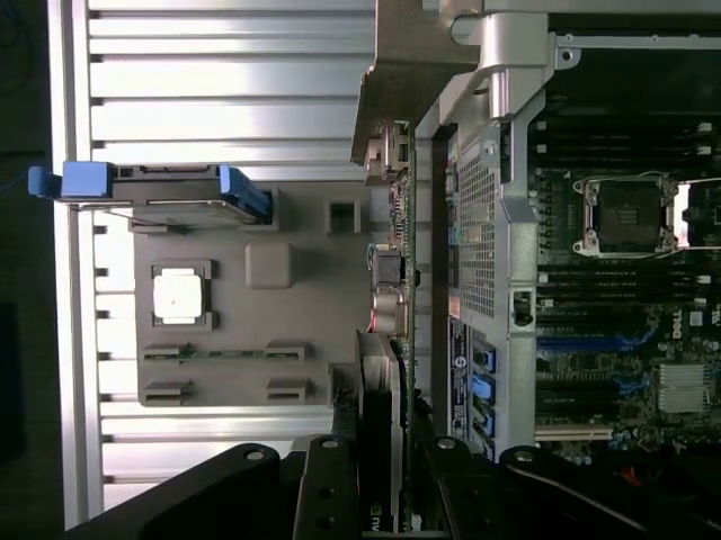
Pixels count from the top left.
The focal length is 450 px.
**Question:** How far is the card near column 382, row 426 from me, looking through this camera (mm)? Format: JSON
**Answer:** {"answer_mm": 122}

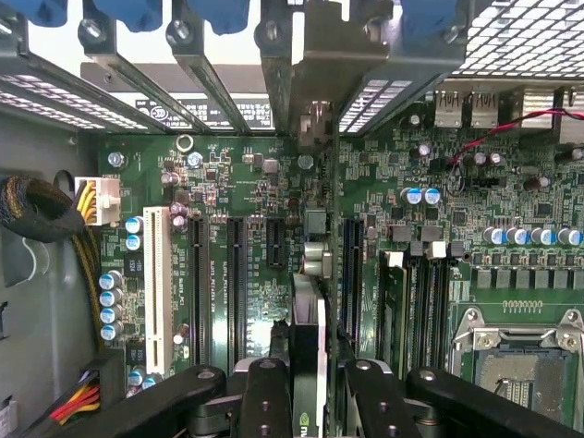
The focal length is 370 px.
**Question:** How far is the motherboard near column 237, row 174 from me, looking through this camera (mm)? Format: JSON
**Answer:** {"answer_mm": 194}

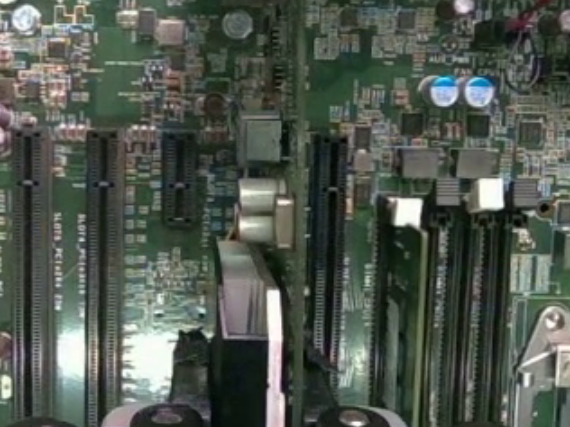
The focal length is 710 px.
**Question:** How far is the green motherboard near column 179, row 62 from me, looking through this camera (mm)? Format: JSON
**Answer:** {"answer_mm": 193}

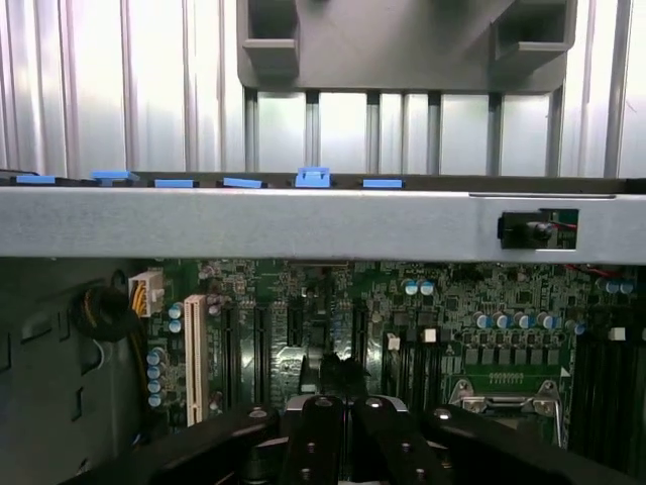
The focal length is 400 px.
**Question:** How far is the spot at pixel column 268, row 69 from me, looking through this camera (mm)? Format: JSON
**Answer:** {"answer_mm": 243}

